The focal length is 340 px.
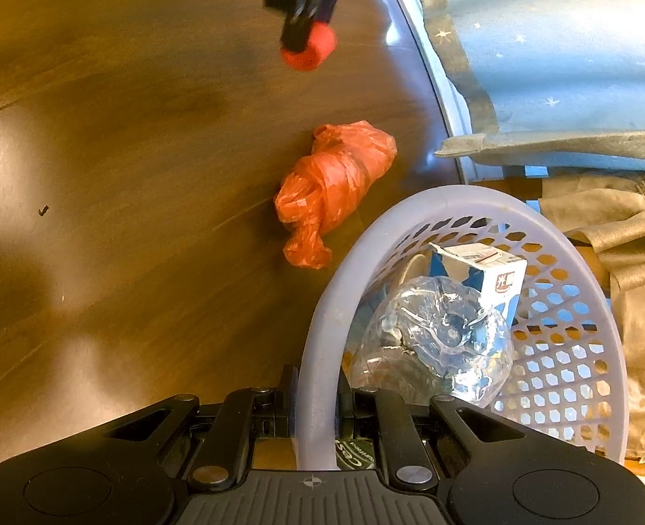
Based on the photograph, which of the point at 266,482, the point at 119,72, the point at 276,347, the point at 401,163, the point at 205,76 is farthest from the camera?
the point at 401,163

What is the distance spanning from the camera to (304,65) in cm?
22.0

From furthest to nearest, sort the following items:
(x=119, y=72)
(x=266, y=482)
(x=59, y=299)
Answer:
(x=119, y=72) → (x=59, y=299) → (x=266, y=482)

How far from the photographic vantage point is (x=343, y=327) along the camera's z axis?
0.105m

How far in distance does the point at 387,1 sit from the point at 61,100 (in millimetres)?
571

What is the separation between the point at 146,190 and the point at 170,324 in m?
0.089

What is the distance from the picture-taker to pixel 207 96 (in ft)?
0.767

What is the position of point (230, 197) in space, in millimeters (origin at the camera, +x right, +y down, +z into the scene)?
(-69, -50, 250)

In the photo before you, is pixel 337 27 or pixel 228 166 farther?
pixel 337 27

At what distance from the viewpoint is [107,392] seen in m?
0.171

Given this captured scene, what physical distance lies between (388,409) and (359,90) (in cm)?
39.8

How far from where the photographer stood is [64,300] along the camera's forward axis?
15.7cm

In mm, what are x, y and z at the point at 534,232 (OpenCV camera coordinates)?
(118, -18, 165)

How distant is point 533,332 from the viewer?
0.667 ft

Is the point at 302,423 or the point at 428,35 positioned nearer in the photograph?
the point at 302,423

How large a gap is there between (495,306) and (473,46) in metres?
0.528

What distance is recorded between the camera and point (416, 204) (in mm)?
131

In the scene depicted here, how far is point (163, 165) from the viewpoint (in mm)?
208

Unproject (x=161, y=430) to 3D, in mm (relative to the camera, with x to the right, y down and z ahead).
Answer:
(-35, 36, 63)

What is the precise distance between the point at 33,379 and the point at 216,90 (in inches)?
9.46

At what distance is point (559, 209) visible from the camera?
0.964 ft

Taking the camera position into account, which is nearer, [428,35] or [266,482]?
[266,482]

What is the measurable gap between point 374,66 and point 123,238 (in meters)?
0.397
